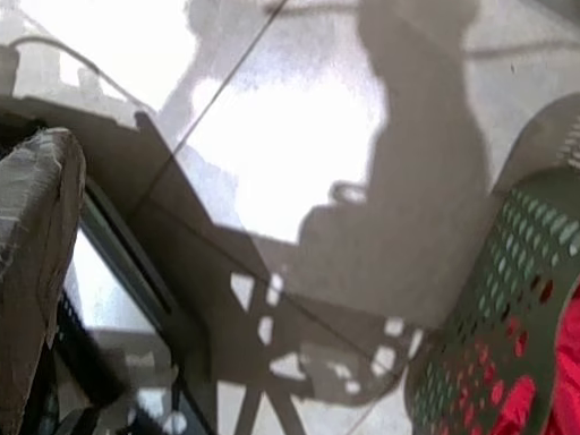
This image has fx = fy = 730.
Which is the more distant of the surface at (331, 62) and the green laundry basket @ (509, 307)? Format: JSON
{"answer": "surface at (331, 62)"}

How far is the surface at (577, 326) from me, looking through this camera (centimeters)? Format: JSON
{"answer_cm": 69.2}

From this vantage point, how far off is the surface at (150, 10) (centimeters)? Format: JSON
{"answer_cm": 72.1}

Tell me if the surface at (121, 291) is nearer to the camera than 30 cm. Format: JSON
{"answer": false}

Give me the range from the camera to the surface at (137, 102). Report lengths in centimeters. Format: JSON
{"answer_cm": 74.5}

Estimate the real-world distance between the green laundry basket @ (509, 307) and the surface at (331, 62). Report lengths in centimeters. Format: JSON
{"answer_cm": 30.6}

